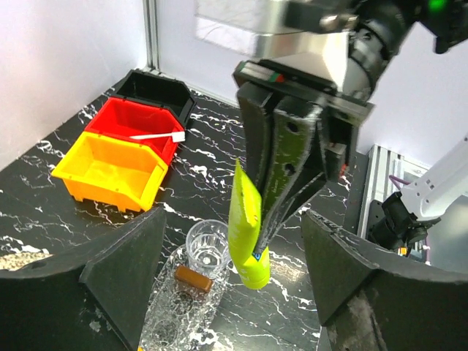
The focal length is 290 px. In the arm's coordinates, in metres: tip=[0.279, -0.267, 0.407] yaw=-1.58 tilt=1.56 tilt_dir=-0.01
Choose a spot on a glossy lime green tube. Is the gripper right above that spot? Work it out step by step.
Glossy lime green tube: at (245, 219)
Where the gripper would land: (195, 346)
Offset right in the picture ≈ 0.011 m
Offset up in the picture ≈ 0.010 m
Picture right, in the arm's axes = (cos(yaw), sin(yaw)) = (cos(-1.58), sin(-1.58)) = (-0.009, -1.000)
Picture up, in the arm's axes = (-sin(yaw), cos(yaw)) = (1.000, -0.009)
Move = offset right × picture right + offset up × picture up = 0.011 × (-0.009, -1.000) + 0.010 × (1.000, -0.009) = (0.010, -0.011) m
Goal = tip + move = (0.279, -0.267) + (0.010, -0.011) = (0.289, -0.278) m
Length of the move = √(0.010² + (-0.011)²) = 0.015 m
Lined up (within 0.02 m)? 0.015 < 0.02, so yes
